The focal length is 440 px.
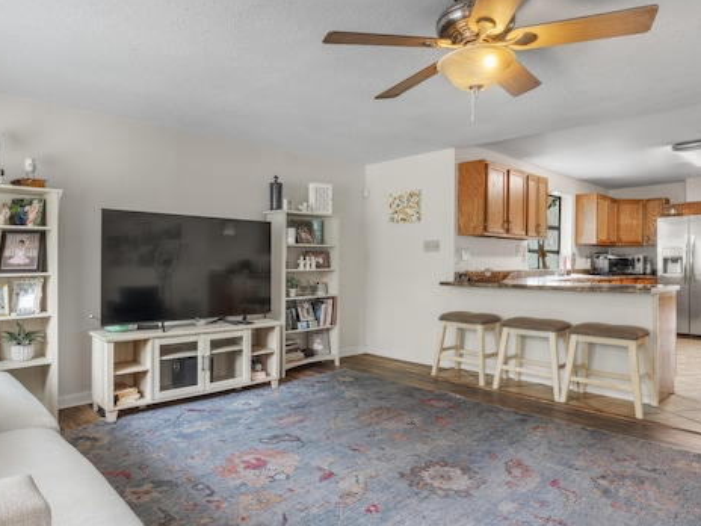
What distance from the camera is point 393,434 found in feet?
9.33

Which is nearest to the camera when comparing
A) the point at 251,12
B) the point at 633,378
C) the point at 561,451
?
the point at 251,12

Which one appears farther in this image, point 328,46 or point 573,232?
point 573,232

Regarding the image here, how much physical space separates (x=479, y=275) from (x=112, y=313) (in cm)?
348

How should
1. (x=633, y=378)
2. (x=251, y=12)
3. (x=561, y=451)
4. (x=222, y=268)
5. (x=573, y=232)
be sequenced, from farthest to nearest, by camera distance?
(x=573, y=232) > (x=222, y=268) > (x=633, y=378) > (x=561, y=451) > (x=251, y=12)

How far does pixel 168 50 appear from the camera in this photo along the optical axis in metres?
2.44

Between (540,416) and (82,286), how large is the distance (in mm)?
3602

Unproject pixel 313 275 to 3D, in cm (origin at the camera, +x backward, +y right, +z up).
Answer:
(-488, -41, -14)

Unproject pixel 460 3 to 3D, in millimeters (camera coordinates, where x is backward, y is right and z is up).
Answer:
(-1833, 449, 1062)

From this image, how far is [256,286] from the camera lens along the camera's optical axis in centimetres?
408

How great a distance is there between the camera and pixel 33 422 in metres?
1.89

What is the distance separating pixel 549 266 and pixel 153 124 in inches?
211

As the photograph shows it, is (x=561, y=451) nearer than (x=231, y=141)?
Yes

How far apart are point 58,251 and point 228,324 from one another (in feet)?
4.51

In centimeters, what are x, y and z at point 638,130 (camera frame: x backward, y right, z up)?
(-426, 274, 126)

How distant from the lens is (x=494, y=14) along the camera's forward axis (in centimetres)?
168

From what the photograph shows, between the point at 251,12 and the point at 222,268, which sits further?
the point at 222,268

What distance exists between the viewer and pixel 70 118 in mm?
3343

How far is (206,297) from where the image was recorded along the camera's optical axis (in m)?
3.74

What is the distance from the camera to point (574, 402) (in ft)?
11.6

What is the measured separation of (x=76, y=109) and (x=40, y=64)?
816 mm

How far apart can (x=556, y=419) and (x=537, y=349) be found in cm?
104

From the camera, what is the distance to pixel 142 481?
2.23m
